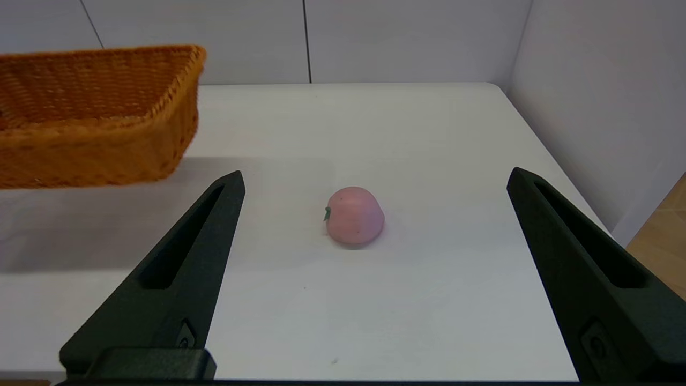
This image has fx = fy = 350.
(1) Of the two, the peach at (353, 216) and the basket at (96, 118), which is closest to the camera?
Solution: The peach
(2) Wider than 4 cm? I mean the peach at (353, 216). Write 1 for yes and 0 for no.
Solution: 1
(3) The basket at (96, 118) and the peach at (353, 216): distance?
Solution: About 373 mm
